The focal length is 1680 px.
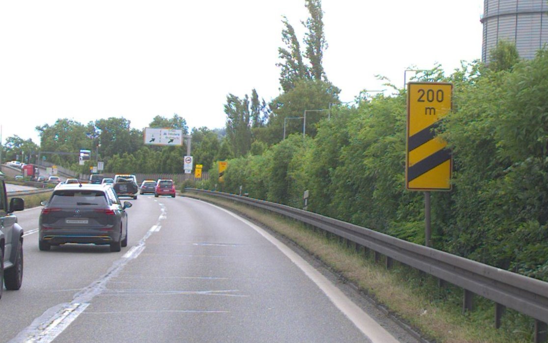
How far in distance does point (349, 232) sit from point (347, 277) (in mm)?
10610

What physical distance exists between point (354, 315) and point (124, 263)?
11.0 meters

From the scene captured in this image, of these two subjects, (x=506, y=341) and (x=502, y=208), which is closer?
(x=506, y=341)

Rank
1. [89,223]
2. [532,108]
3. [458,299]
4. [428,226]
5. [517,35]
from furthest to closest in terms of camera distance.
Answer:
[517,35]
[89,223]
[428,226]
[458,299]
[532,108]

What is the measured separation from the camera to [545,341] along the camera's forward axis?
14.2 metres

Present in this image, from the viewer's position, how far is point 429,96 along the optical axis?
2342 centimetres

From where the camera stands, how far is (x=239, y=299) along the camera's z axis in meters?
22.0

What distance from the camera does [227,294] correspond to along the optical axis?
2294 cm

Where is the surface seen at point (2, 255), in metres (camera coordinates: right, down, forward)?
(-3.25, 1.00, 20.13)

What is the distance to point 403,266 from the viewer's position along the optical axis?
25628 millimetres

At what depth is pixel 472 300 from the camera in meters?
18.5

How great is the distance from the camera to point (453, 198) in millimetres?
23777

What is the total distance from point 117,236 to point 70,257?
243 centimetres

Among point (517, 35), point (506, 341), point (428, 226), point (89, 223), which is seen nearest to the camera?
point (506, 341)

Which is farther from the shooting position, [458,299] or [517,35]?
[517,35]

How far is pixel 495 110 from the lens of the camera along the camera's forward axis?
2043 centimetres

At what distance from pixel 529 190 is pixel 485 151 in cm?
194

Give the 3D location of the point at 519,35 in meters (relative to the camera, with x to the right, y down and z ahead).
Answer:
(8.19, -4.49, 56.27)

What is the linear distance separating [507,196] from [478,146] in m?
1.29

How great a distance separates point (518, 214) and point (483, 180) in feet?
6.69

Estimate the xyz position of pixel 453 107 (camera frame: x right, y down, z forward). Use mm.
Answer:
(2499, -888, 23487)

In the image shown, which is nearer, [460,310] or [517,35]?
[460,310]

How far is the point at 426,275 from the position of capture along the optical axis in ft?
71.6
